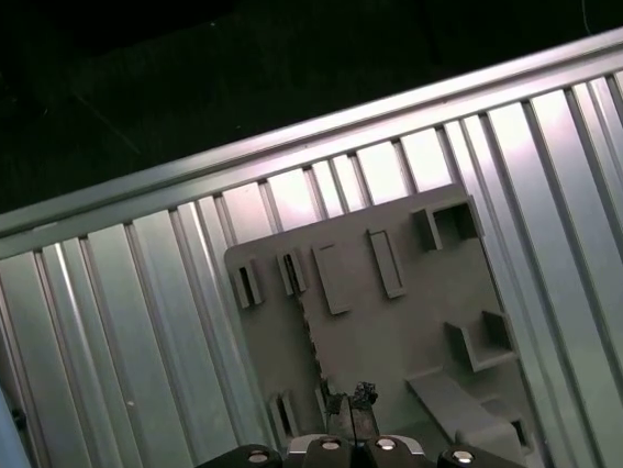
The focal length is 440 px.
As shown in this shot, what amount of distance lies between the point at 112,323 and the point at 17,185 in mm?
1077

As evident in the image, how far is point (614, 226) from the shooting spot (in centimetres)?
36.4

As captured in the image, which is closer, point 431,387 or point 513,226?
point 431,387

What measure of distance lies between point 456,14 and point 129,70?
0.934 metres

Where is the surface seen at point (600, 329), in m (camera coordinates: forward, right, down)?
(0.361, 0.245, 0.081)

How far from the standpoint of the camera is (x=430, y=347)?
355 millimetres

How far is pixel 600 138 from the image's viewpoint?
36.8cm

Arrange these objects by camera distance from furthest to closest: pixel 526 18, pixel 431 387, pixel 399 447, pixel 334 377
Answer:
pixel 526 18
pixel 334 377
pixel 431 387
pixel 399 447

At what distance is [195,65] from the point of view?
1211 millimetres

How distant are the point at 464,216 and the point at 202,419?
0.881 ft

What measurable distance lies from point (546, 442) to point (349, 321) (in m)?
0.194

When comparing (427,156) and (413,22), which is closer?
(427,156)

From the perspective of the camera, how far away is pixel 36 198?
1.198 metres

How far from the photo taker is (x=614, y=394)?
359 millimetres

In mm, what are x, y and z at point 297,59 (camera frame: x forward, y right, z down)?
(1202, -40, -486)

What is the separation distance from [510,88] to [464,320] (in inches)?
8.03

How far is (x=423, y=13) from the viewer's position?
3.939 ft

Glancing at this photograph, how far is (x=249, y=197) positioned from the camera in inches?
14.55

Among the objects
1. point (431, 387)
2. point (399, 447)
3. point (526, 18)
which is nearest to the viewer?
point (399, 447)

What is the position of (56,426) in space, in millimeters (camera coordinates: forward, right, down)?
(361, -210, 159)

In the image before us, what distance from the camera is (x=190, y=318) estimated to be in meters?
0.364

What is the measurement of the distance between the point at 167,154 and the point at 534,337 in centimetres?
106.3

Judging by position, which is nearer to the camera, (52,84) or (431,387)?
(431,387)
